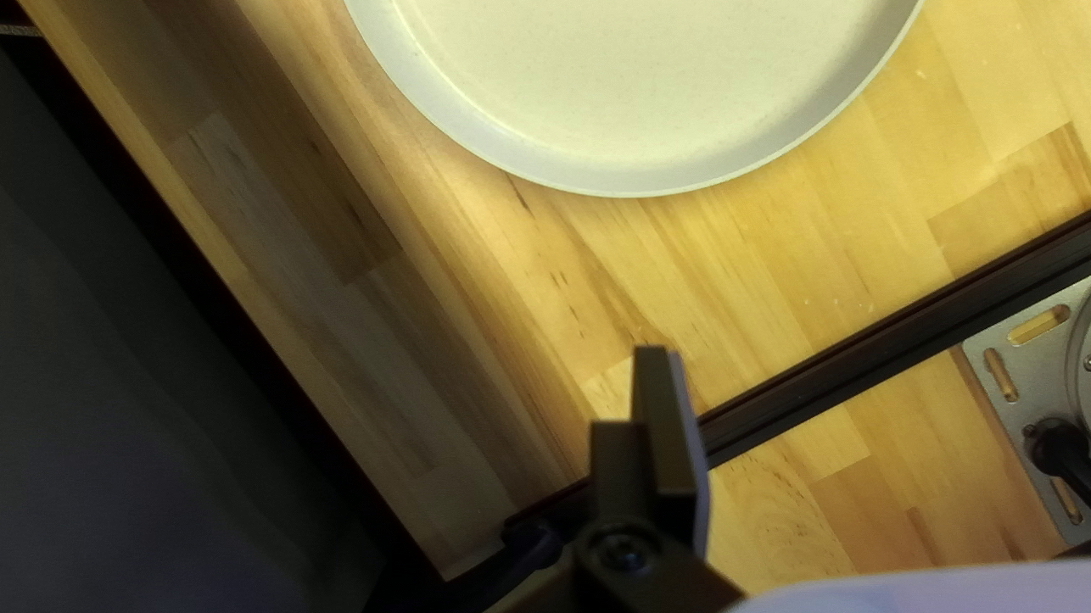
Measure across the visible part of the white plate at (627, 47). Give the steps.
Actual size ≈ 21.2 cm
Edges: (373, 52), (889, 52)
Size in pixels = 889 − 373 = 516 px
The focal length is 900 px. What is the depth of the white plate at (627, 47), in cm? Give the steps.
Distance from the camera = focal length × actual size / size in pixels = 900 × 21.2 / 516 = 37.0 cm
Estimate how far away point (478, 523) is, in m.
0.47
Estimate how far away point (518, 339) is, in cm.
43.3
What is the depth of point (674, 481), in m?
0.11
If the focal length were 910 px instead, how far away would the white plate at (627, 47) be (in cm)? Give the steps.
Distance from the camera = focal length × actual size / size in pixels = 910 × 21.2 / 516 = 37.4 cm
